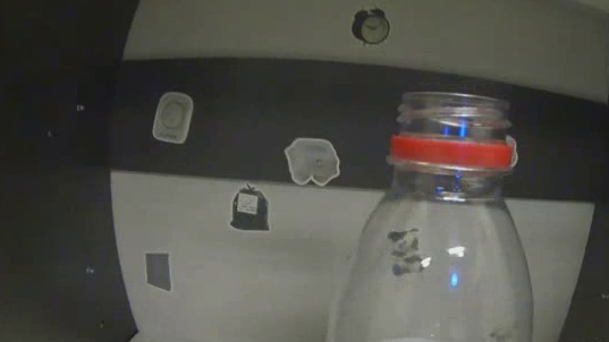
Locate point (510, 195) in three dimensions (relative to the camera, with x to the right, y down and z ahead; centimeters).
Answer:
(18.3, 2.4, 28.5)

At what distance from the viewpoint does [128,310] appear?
34.4cm

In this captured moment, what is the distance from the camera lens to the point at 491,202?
3.08 inches

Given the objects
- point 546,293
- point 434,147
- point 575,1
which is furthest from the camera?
point 546,293

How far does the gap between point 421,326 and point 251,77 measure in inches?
10.73

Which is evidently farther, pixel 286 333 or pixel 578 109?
pixel 286 333

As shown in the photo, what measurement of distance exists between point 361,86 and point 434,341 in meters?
0.252

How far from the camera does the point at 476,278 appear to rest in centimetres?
7.4

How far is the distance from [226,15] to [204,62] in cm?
5.2

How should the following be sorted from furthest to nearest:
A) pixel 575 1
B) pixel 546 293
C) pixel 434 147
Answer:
pixel 546 293, pixel 575 1, pixel 434 147

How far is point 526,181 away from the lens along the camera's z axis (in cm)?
28.1

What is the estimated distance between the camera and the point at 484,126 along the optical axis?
0.241 feet

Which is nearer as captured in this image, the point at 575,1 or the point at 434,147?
the point at 434,147

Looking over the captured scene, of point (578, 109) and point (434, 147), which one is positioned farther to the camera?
point (578, 109)

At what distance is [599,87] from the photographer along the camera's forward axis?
0.258 meters

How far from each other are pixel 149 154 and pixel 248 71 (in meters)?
0.125

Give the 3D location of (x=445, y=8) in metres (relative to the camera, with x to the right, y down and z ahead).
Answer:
(0.112, -0.166, 0.273)

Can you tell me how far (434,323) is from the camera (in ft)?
0.243

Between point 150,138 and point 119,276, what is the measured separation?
0.540ft

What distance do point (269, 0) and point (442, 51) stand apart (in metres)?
0.163

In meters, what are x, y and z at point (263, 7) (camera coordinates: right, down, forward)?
(-0.047, -0.163, 0.294)

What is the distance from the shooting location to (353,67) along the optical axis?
11.42 inches

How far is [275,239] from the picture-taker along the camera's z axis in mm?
319
